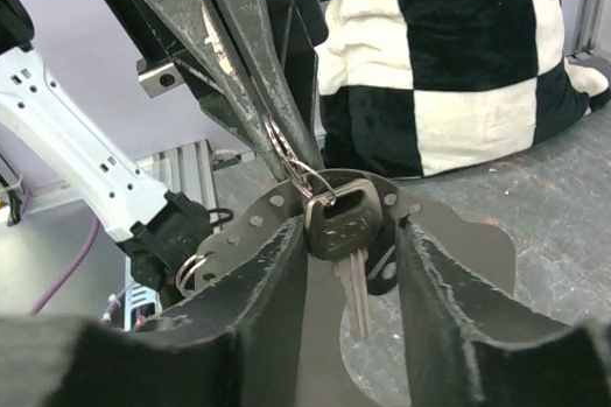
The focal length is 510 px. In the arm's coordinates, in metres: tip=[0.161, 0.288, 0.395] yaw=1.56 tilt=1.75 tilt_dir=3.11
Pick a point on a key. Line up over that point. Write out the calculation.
Key: at (341, 222)
Spot straight below the gripper: (351, 229)
Error right in the image ≈ -0.002 m
Error up in the image ≈ 0.000 m
Image right, in the arm's axes = (cos(yaw), sin(yaw)) = (cos(1.56), sin(1.56)) = (0.011, 1.000)
Image up, in the arm's axes = (-sin(yaw), cos(yaw)) = (-1.000, 0.011)
Move = error right * image right + error up * image up = -0.002 * (0.011, 1.000) + 0.000 * (-1.000, 0.011) = (0.000, -0.002) m
New position = tip + move = (0.161, 0.288) + (0.000, -0.002) = (0.161, 0.286) m
Distance to move = sqrt(0.000^2 + (-0.002)^2) = 0.002 m
Lined up already (within 0.02 m)? 0.002 < 0.02, so yes
